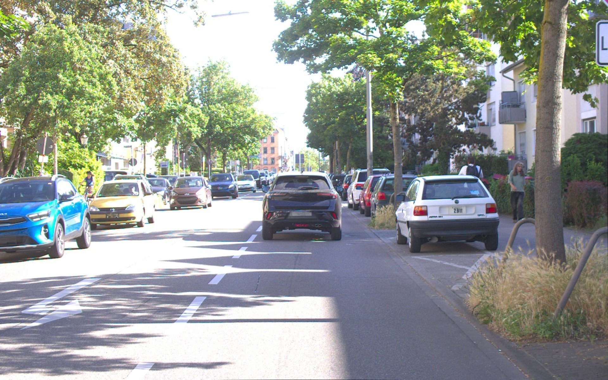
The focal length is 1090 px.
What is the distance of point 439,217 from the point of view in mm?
19434

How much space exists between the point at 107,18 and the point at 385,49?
19.0 m

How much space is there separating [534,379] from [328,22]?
64.7ft

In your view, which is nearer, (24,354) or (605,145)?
(24,354)

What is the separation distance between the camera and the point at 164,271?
16.3 m

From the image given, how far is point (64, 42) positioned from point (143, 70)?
7.79 meters

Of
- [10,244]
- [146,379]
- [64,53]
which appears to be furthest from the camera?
[64,53]

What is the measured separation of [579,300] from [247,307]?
3.91 metres

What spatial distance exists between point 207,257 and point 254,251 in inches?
75.1

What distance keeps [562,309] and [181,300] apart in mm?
4756

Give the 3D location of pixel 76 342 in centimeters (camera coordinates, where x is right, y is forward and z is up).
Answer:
(-196, 944, -135)

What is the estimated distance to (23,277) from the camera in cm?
1586

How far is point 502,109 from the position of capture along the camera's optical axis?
77.5 m

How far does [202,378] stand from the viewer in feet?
26.5

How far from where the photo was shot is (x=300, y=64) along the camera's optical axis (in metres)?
31.0

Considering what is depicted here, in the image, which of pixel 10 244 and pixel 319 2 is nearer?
pixel 10 244

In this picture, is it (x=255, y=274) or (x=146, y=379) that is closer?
(x=146, y=379)

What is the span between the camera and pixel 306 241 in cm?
2339

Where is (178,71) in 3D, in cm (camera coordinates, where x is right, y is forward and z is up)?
(-516, 4533, 475)

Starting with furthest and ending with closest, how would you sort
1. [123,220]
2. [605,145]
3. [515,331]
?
[605,145] > [123,220] > [515,331]

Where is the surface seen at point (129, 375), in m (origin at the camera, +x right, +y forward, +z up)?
(-1.28, 8.08, -1.40)

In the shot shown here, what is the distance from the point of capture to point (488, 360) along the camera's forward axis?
8.95 m

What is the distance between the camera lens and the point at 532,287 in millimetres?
10860
